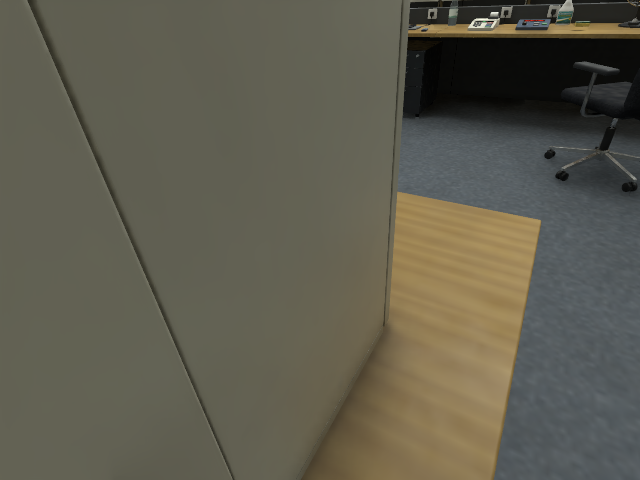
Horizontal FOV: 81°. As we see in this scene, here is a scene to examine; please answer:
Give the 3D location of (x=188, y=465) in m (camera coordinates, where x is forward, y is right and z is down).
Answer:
(0.147, -0.052, 0.089)

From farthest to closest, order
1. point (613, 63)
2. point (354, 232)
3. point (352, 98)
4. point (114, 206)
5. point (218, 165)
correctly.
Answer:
point (613, 63)
point (354, 232)
point (352, 98)
point (218, 165)
point (114, 206)

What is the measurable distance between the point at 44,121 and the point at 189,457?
13.1 centimetres

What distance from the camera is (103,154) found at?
88mm

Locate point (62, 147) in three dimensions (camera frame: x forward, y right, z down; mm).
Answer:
(80, -55, -20)

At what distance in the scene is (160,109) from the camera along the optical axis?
98 mm

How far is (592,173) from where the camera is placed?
2500 millimetres

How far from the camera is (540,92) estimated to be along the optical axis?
12.617ft

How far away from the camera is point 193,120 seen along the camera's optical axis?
0.108 metres

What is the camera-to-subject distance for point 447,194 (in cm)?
238.2

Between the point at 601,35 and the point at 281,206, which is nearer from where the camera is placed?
the point at 281,206

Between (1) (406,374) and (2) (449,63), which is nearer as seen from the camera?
(1) (406,374)

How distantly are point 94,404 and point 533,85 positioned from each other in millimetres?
4670

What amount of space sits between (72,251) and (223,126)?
0.187 ft

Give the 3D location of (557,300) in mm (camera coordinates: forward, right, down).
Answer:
(1582, 1008, 257)

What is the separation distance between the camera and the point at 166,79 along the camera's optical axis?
9.7 centimetres

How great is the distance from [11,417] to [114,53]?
3.38 inches

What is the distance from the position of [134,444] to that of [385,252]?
23.2 centimetres

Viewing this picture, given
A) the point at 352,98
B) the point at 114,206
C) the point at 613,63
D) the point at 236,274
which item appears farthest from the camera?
the point at 613,63

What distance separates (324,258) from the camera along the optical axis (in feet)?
0.690

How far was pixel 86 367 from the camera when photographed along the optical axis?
0.098 metres

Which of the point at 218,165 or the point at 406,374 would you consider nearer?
the point at 218,165

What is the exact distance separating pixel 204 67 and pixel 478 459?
12.13 inches
